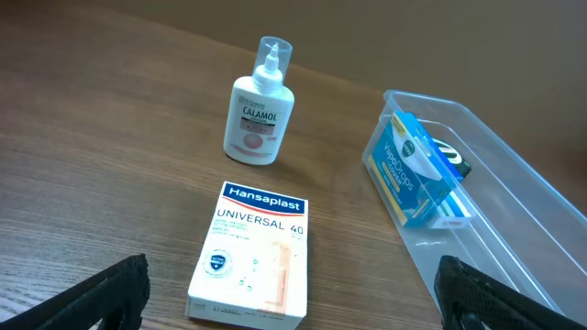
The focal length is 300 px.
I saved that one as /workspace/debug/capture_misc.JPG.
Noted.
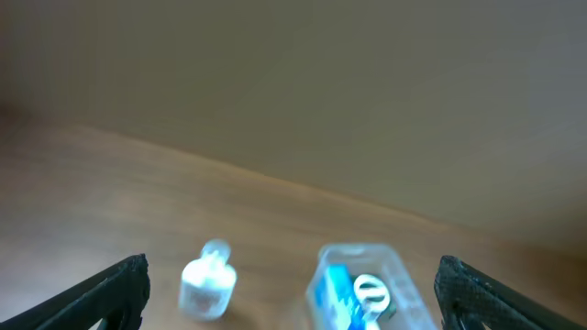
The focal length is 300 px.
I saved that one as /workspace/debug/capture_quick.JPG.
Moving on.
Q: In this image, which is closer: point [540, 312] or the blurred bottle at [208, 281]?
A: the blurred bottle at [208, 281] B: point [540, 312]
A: B
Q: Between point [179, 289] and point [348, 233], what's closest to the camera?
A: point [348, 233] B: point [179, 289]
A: B
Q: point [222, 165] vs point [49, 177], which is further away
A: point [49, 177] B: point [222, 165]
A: B
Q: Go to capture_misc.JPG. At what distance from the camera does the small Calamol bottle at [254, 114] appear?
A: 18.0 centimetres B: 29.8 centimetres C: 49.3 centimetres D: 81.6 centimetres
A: B
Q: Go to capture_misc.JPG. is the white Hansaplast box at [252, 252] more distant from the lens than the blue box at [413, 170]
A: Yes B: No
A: B
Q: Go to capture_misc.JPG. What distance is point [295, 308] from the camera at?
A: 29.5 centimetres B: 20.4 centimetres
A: B
